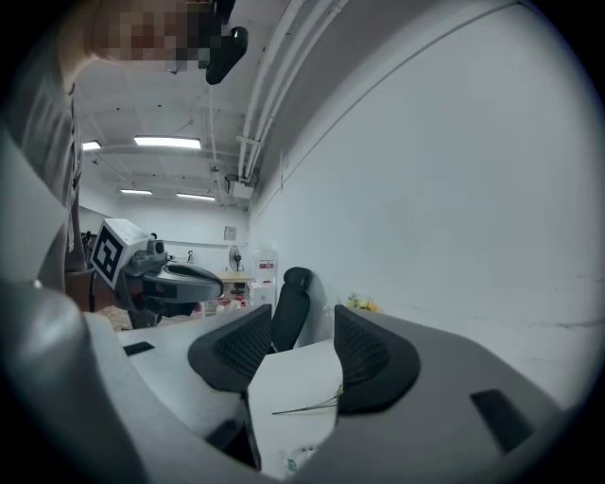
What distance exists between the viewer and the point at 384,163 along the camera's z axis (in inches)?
20.35

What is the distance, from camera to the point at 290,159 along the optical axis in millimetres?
1536

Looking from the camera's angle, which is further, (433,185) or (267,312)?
(433,185)

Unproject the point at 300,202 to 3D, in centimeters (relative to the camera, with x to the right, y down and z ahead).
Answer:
(-3.8, -32.8, 125.8)

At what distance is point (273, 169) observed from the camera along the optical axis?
7.256 feet

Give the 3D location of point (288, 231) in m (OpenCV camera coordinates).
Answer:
(-0.159, -0.084, 1.452)

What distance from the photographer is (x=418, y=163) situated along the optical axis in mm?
387

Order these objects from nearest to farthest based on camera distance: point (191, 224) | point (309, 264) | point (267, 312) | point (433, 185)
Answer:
point (267, 312), point (433, 185), point (309, 264), point (191, 224)

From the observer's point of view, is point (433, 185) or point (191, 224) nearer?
point (433, 185)

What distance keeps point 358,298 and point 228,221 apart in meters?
5.628

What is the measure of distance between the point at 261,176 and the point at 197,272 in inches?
134.57

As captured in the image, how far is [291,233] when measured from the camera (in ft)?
4.557

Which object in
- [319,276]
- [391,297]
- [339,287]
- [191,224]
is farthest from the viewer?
[191,224]

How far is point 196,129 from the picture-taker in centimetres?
195.8

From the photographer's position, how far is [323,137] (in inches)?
37.04

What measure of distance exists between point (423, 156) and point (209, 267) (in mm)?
6002

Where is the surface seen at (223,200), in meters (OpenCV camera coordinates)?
(-2.926, -1.396, 4.699)

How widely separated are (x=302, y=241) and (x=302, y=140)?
1.035 m

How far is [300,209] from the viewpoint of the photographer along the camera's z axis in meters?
1.250

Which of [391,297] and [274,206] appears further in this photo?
[274,206]

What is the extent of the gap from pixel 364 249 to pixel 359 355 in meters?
0.599

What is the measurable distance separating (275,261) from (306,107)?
1847mm

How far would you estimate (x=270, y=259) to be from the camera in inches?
67.70
